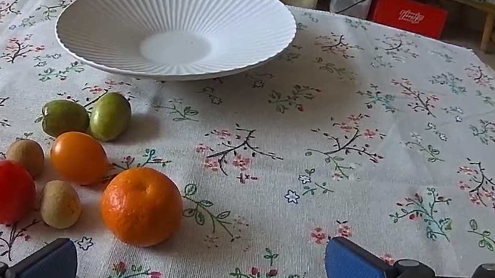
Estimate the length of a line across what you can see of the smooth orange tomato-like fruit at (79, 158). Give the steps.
Physical size: about 3.9 cm
Endpoints: (50, 148), (110, 170)
Apparent size = sqrt((110 - 50)^2 + (170 - 148)^2) = 64 px
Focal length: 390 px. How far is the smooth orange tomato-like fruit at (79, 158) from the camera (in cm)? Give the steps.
Distance from the camera = focal length * physical size / apparent size = 390 * 3.9 / 64 = 23.8 cm
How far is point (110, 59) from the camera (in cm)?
30.0
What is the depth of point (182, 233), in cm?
20.6
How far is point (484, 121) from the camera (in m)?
0.309
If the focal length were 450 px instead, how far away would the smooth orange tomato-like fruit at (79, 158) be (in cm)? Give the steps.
Distance from the camera = focal length * physical size / apparent size = 450 * 3.9 / 64 = 27.4 cm
